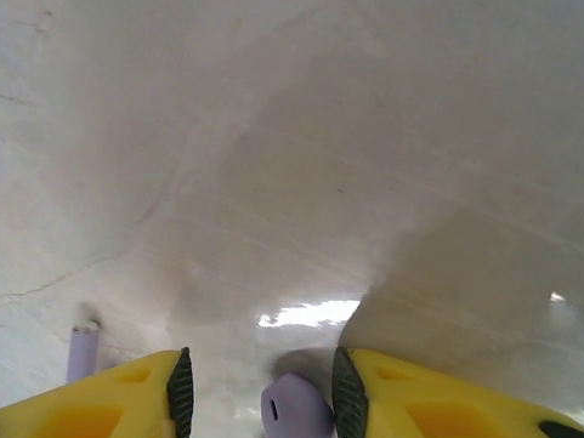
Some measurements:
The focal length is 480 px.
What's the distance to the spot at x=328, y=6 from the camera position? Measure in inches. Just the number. 2.5
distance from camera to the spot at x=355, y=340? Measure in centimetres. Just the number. 9.1
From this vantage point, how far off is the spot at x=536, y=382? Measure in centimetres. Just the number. 8.5
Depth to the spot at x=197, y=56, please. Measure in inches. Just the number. 2.8
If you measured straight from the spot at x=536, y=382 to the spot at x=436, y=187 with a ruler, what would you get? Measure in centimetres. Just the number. 4.0
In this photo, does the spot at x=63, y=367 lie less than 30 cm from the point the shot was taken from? Yes
